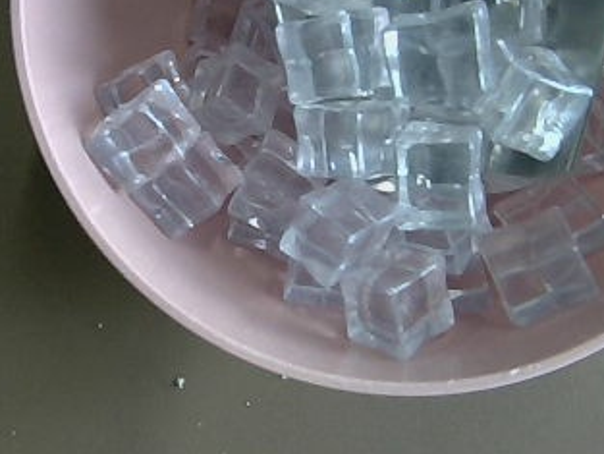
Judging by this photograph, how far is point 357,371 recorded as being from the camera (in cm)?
23.5

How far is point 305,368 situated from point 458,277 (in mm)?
56

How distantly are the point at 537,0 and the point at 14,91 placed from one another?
18.2 centimetres

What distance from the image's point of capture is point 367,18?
23.4 centimetres

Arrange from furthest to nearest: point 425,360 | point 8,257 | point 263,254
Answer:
1. point 8,257
2. point 263,254
3. point 425,360

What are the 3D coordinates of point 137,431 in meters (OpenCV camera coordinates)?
(-0.060, 0.075, 0.324)

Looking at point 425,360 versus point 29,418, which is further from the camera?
point 29,418

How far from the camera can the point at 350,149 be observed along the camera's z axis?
0.786 feet

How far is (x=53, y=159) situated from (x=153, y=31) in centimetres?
8.5

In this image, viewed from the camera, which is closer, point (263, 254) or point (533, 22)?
point (533, 22)

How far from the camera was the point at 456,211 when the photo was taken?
239mm

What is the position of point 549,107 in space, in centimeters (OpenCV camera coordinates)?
(6.2, -3.0, 23.5)

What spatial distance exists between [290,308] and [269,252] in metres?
0.027

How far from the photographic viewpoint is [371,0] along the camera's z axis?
23.5cm

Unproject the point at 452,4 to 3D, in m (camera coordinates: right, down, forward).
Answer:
(0.039, -0.058, 0.236)

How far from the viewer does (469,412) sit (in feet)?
1.085

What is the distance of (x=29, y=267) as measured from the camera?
318 mm

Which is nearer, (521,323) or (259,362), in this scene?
(259,362)

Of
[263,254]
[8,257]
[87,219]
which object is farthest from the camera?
[8,257]

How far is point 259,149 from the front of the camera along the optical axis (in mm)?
265

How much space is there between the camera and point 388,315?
0.247 meters

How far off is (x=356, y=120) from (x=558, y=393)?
0.488ft

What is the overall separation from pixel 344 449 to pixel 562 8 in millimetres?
171
